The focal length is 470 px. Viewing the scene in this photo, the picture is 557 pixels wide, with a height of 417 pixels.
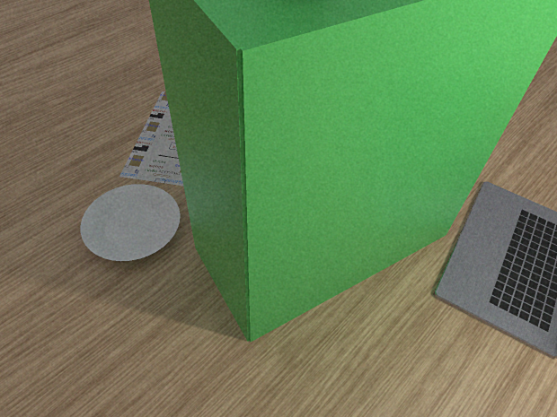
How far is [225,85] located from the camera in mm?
416

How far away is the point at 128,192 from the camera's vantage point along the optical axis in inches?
39.00

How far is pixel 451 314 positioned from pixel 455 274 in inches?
3.18

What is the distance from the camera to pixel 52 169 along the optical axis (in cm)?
104.3

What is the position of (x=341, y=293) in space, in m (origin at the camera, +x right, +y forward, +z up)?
(0.119, 0.881, -0.160)

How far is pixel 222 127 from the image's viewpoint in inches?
18.55

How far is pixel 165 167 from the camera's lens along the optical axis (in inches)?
41.67

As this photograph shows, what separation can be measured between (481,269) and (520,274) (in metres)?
0.078

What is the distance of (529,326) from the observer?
2.748 ft

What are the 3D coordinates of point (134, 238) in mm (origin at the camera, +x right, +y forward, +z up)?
(-280, 936, -59)

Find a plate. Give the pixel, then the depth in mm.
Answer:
(129,222), 959 mm

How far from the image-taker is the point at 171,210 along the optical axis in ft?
3.170

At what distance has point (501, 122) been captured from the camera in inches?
27.87
